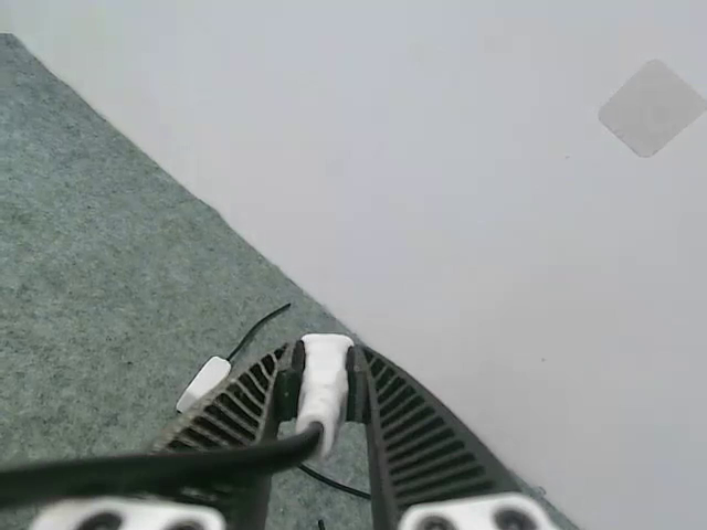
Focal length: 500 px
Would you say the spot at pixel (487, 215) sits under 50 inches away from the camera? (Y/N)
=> Y
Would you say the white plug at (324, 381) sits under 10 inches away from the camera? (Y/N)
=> Y
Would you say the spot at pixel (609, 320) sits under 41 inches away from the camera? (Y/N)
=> Y
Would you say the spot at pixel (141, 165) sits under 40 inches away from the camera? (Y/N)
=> Y
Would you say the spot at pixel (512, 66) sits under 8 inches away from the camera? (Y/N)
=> N
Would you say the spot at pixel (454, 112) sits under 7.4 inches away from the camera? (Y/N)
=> N
